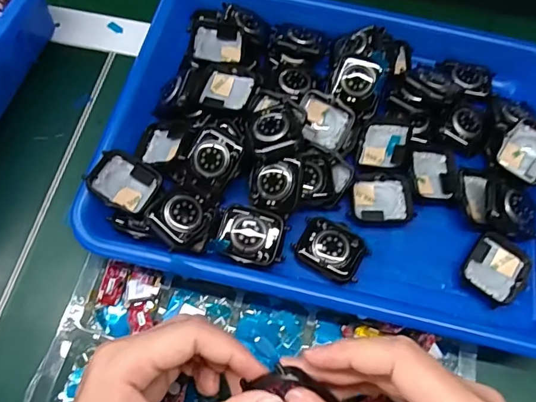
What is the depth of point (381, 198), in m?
0.316
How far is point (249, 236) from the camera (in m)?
0.288
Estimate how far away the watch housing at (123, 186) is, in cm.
30.3
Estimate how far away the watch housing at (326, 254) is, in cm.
30.4
